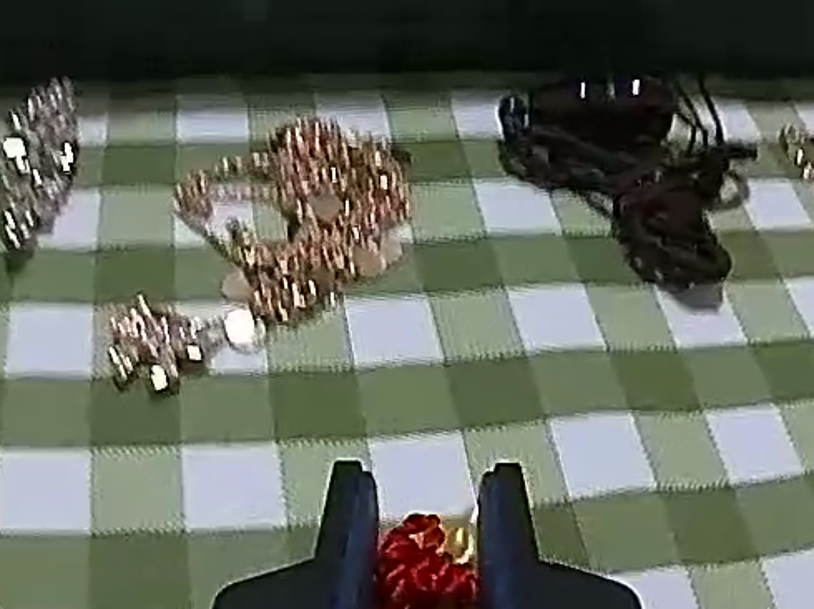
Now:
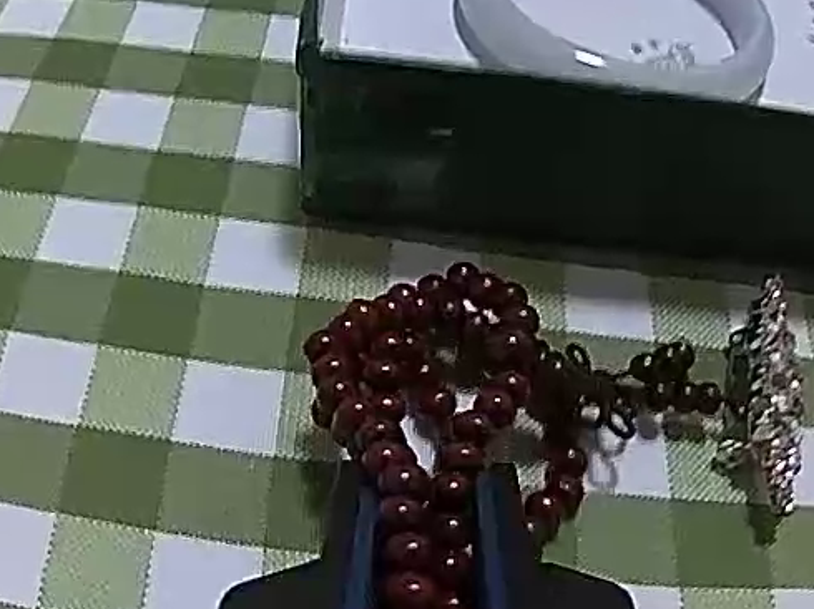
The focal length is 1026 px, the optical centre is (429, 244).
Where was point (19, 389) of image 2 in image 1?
out of view
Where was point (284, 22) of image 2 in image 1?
out of view
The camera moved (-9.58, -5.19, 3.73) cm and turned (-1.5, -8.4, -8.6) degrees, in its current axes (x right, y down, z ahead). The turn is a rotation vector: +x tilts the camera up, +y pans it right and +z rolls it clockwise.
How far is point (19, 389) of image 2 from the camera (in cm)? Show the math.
Match in image 1: out of view, so can't triangulate
Estimated depth ≈ 14.1 cm
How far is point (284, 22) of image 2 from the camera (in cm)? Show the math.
Match in image 1: out of view, so can't triangulate
Estimated depth ≈ 20.6 cm
